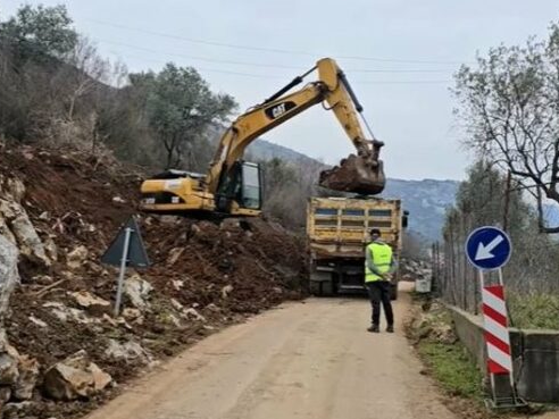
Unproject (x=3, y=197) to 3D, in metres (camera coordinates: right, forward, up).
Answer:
(-4.77, 13.09, 0.22)

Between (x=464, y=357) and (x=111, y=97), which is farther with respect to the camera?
(x=111, y=97)

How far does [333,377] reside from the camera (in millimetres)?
9100

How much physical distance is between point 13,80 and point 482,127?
18116 mm

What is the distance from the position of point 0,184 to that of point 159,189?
6.82 meters

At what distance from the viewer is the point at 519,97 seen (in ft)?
95.3

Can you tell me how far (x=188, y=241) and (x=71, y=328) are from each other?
9.36 metres

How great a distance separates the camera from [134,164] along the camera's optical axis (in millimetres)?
33346

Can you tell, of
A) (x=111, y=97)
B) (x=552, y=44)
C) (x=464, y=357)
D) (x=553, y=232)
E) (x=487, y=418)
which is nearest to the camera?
(x=487, y=418)

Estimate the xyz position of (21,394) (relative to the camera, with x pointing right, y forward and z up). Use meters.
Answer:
(-2.42, 7.08, -1.74)

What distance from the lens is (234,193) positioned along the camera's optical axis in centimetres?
2076

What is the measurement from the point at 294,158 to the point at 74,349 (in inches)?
2726

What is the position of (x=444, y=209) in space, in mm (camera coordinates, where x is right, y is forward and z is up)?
(7317, 34405, -2)

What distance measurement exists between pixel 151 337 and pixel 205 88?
32.9 meters

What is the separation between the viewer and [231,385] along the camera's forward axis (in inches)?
334

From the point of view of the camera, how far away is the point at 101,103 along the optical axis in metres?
35.8

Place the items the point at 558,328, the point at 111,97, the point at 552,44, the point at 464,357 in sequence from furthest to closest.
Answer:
the point at 111,97 → the point at 552,44 → the point at 464,357 → the point at 558,328

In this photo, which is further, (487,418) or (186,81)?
(186,81)

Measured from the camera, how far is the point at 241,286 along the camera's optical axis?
687 inches

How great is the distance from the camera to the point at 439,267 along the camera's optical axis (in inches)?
817

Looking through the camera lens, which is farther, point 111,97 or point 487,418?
point 111,97

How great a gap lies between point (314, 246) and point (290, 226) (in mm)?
25955

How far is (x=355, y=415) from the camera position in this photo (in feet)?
24.3
